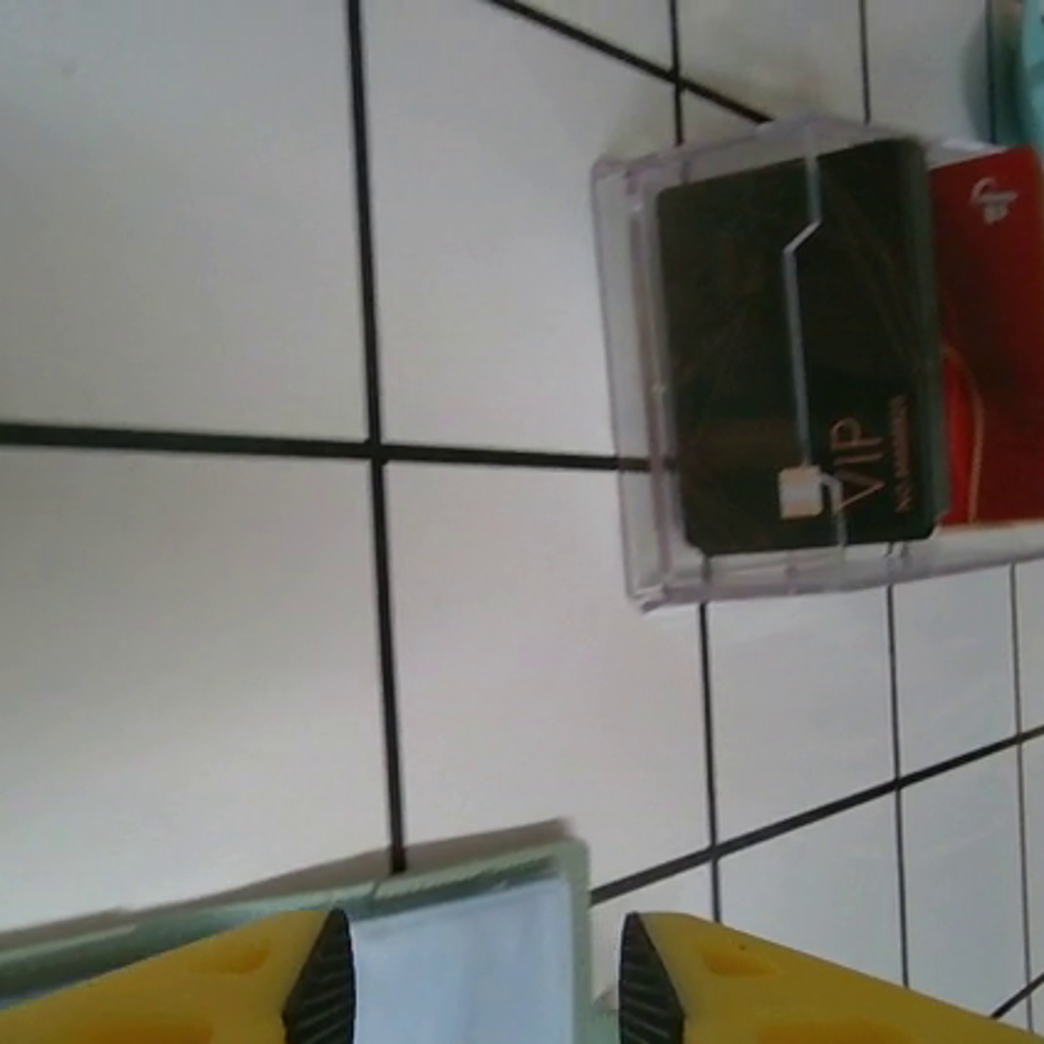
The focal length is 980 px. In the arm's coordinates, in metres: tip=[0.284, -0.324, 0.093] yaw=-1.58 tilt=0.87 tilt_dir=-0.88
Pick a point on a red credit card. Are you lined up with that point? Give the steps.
Red credit card: at (990, 221)
Where the gripper would land if lowered straight down: (131, 831)
Gap right in the image: about 0.177 m
Gap up in the image: about 0.132 m
Image right, in the arm's axes = (cos(yaw), sin(yaw)) = (cos(-1.58), sin(-1.58)) = (-0.009, -1.000)
Image up, in the arm's axes = (-sin(yaw), cos(yaw)) = (1.000, -0.009)
Move = gap right * image right + gap up * image up = 0.177 * (-0.009, -1.000) + 0.132 * (1.000, -0.009) = (0.130, -0.178) m
Target = tip + move = (0.284, -0.324) + (0.130, -0.178) = (0.414, -0.502) m
Length of the move = sqrt(0.130^2 + (-0.178)^2) = 0.220 m
Lined up (within 0.02 m)? 0.220 >= 0.02, so no
